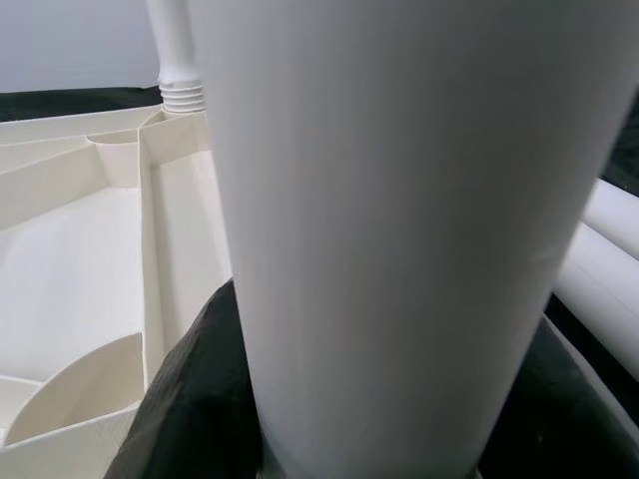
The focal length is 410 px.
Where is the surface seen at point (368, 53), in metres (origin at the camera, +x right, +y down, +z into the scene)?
(0.005, -0.019, 0.042)

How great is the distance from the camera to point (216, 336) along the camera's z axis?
62 millimetres

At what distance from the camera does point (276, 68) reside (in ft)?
0.150

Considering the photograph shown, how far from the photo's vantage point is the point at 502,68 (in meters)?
0.042

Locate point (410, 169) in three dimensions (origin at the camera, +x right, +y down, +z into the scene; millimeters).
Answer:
(11, -8, 47)

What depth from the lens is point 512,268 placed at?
0.054 m

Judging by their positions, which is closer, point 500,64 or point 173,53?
point 500,64

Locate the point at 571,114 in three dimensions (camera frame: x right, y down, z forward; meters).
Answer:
(0.028, -0.014, 0.045)

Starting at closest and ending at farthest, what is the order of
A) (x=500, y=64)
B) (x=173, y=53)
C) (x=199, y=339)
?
(x=500, y=64) → (x=199, y=339) → (x=173, y=53)

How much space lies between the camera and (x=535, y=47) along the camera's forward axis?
0.041 metres

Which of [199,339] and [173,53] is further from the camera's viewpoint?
[173,53]

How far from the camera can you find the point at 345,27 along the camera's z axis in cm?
4.1

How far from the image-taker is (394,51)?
42mm

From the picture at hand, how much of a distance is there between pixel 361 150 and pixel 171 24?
14.87 inches

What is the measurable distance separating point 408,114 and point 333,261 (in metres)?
0.021

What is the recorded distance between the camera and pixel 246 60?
4.7 cm

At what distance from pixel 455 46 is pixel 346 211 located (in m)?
0.021

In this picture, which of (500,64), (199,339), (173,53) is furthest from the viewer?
(173,53)

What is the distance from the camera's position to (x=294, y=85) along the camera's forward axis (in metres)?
0.046

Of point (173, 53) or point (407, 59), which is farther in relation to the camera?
point (173, 53)
